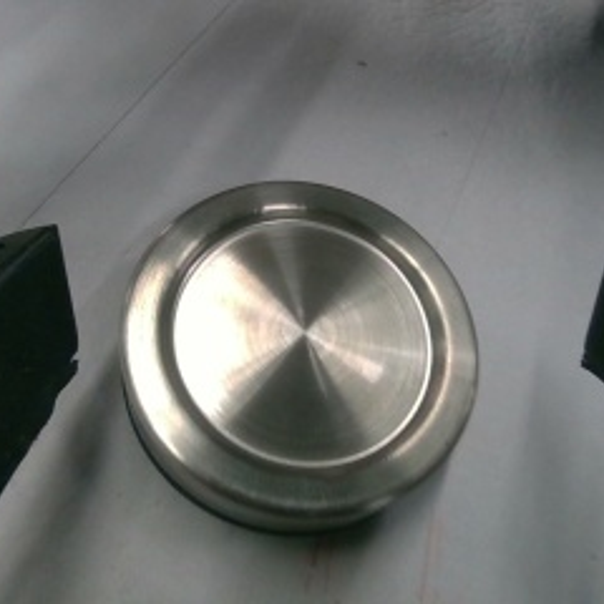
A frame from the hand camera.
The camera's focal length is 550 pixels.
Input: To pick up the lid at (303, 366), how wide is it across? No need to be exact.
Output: 7 centimetres.
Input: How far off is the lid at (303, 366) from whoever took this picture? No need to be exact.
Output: 11 centimetres.
